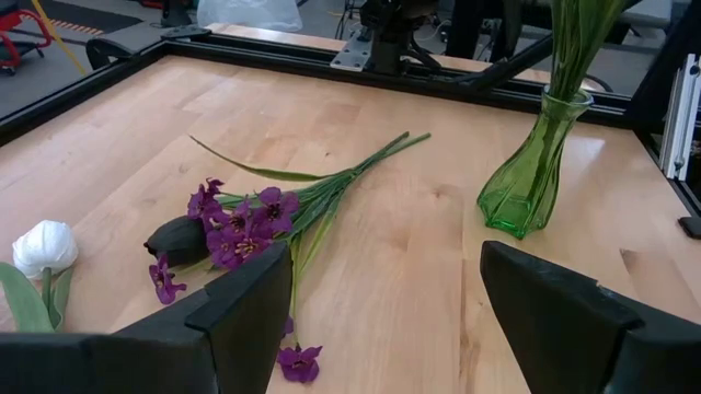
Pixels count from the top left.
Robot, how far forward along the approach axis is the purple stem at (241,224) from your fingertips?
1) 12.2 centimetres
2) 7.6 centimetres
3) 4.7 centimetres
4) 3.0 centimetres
1) 12.2 centimetres
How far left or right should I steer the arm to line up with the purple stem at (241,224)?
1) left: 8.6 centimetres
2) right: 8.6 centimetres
1) left: 8.6 centimetres
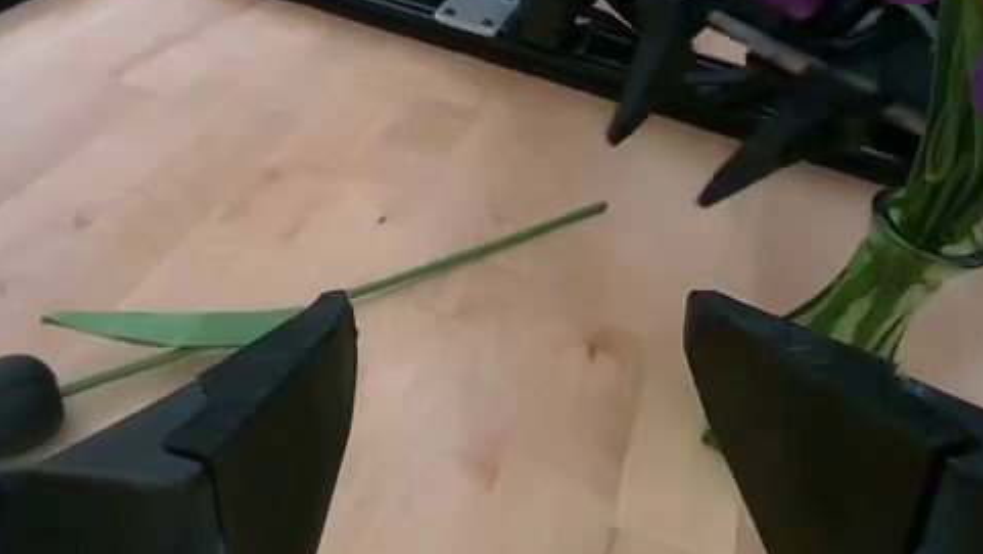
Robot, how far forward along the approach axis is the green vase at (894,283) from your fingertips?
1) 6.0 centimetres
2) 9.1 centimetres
2) 9.1 centimetres
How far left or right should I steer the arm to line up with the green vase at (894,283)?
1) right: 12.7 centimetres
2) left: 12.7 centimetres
1) right: 12.7 centimetres
